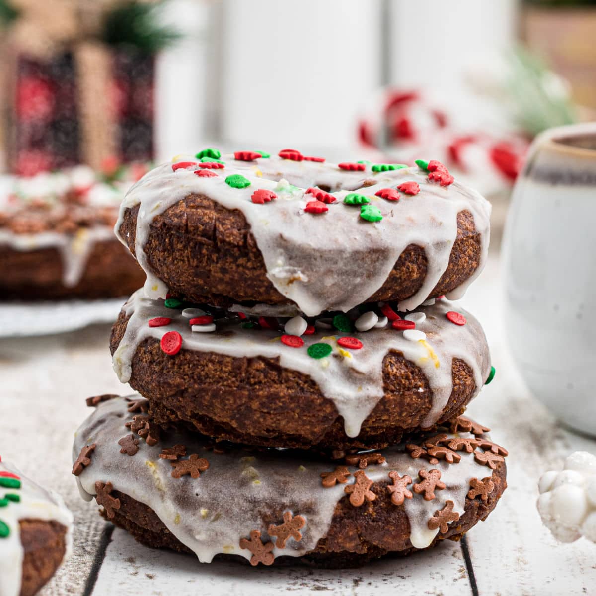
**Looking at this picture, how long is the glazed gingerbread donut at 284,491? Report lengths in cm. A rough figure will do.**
9cm.

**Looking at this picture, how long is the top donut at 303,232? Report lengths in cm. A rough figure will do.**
8cm.

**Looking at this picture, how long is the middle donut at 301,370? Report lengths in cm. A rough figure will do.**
8cm.

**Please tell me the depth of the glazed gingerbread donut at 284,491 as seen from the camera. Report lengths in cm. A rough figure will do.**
Somewhere near 29cm.

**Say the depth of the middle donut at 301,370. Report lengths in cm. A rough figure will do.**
Depth: 29cm.

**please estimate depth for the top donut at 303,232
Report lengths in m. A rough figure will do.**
0.28m from the camera.

